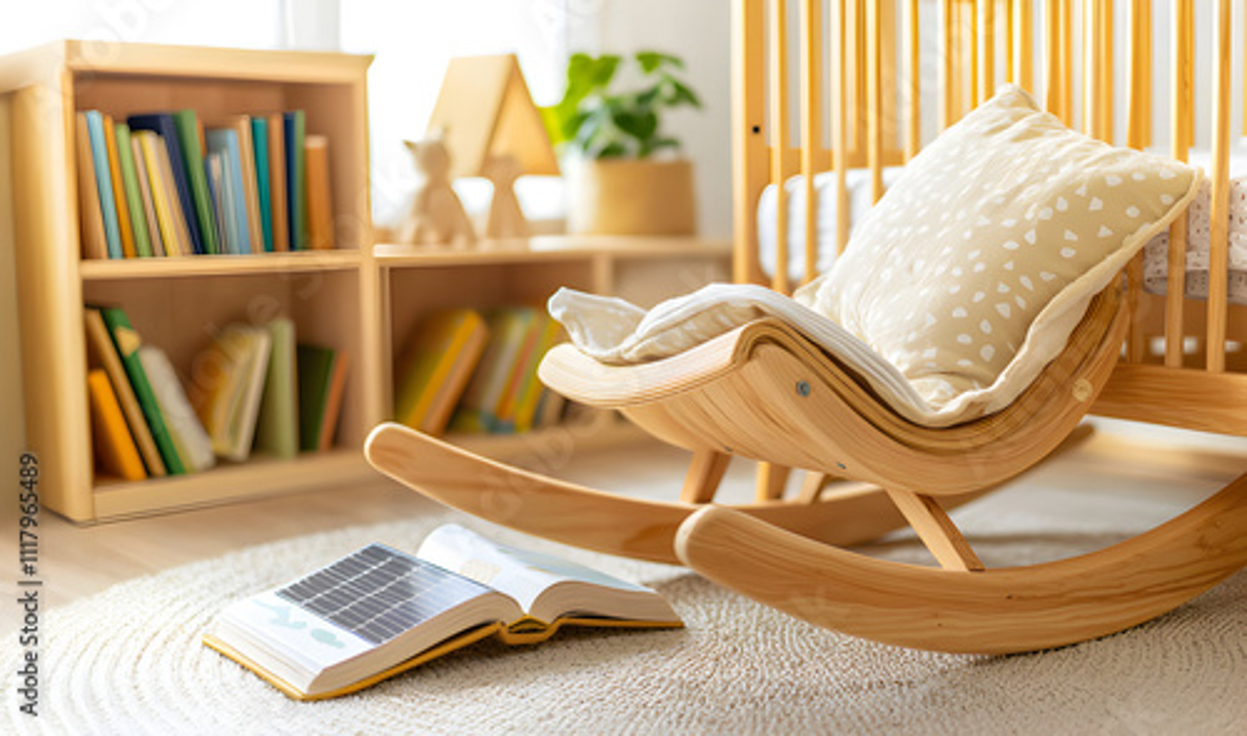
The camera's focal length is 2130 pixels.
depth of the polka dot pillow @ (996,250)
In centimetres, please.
227.4 centimetres
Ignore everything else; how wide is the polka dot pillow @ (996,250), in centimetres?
35.1 centimetres
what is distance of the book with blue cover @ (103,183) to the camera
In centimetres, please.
276.5 centimetres
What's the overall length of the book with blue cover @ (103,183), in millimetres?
193 millimetres
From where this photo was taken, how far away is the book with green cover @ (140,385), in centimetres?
282.6 centimetres
